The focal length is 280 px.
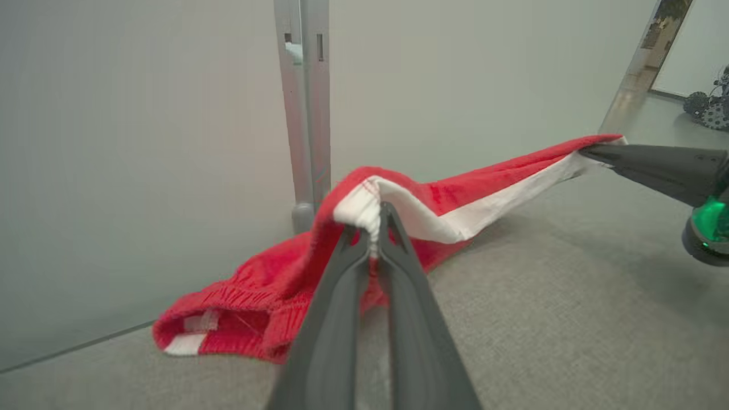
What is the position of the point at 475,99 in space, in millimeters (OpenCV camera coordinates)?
(209, -181, 516)

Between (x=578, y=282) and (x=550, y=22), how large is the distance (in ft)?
1.68

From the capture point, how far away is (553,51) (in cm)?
54.3

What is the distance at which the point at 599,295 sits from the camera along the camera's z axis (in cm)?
21.7

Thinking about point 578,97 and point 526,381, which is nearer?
point 526,381

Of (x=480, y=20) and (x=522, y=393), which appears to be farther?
(x=480, y=20)

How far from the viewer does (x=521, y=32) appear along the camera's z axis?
0.49 metres

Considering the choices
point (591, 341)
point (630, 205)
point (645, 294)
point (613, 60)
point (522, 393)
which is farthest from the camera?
point (613, 60)

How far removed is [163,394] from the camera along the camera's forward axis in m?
0.15

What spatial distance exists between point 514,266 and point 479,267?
32 millimetres

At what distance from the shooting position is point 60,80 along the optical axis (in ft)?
0.75

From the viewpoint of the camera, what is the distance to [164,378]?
15.7 centimetres

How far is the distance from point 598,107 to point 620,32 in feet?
0.57

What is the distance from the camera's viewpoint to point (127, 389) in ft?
0.49

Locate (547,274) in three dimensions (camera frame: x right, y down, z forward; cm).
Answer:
(16.2, 7.0, 24.0)

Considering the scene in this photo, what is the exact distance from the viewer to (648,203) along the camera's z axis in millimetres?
376

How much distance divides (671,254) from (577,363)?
21.3 cm

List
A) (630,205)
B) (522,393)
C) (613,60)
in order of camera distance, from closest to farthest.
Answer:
(522,393) < (630,205) < (613,60)

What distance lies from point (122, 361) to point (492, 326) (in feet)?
0.77

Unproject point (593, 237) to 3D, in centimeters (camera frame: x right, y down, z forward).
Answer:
(25.1, 4.6, 29.5)

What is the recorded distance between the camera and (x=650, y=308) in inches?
7.99

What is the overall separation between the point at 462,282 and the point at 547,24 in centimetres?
54.6

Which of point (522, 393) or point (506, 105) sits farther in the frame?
point (506, 105)
